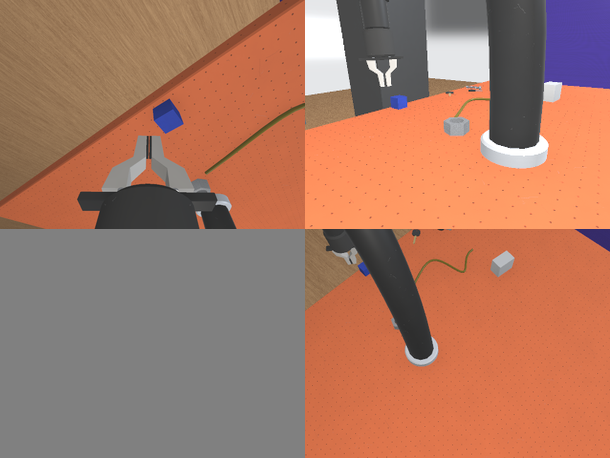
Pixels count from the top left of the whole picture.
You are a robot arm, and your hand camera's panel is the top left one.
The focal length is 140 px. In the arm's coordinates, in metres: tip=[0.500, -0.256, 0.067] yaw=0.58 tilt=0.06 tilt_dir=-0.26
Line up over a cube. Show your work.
Cube: at (167, 116)
Going straight down, the gripper lands at: (148, 113)
Error right in the picture ~ 0.023 m
Error up in the picture ~ 0.013 m (measured in the arm's xy plane; from this camera angle, the point appears below the landing spot)
Picture right, in the arm's axes = (cos(yaw), sin(yaw)) = (cos(0.58), sin(0.58)) = (0.836, 0.548)
Picture up, in the arm's axes = (-sin(yaw), cos(yaw)) = (-0.548, 0.836)
Move = error right * picture right + error up * picture up = 0.023 * (0.836, 0.548) + 0.013 * (-0.548, 0.836) = (0.012, 0.023) m
New position = tip + move = (0.500, -0.256) + (0.012, 0.023) = (0.512, -0.233) m
Length of the move = sqrt(0.012**2 + 0.023**2) = 0.026 m
Lined up before moving (within 0.02 m)? 0.026 >= 0.02, so no
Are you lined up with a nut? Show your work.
Nut: at (201, 185)
Going straight down, the gripper lands at: (148, 113)
Error right in the picture ~ 0.113 m
Error up in the picture ~ -0.169 m
Picture right, in the arm's axes = (cos(yaw), sin(yaw)) = (cos(0.58), sin(0.58)) = (0.836, 0.548)
Picture up, in the arm's axes = (-sin(yaw), cos(yaw)) = (-0.548, 0.836)
Move = error right * picture right + error up * picture up = 0.113 * (0.836, 0.548) + (-0.169) * (-0.548, 0.836) = (0.187, -0.079) m
New position = tip + move = (0.500, -0.256) + (0.187, -0.079) = (0.687, -0.335) m
Length of the move = sqrt(0.187**2 + (-0.079)**2) = 0.203 m
Lined up (within 0.02 m)? 0.203 >= 0.02, so no
